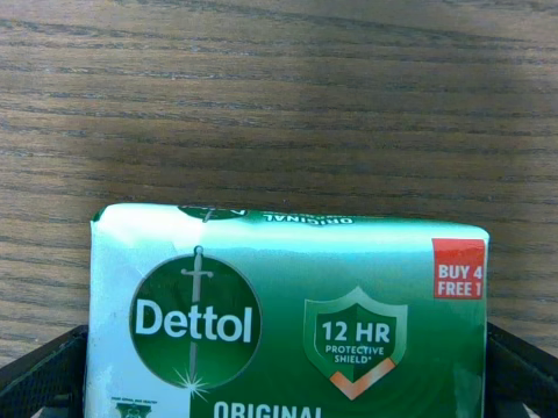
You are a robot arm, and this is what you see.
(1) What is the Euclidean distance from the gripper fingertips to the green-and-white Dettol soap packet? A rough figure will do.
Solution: approximately 0.02 m
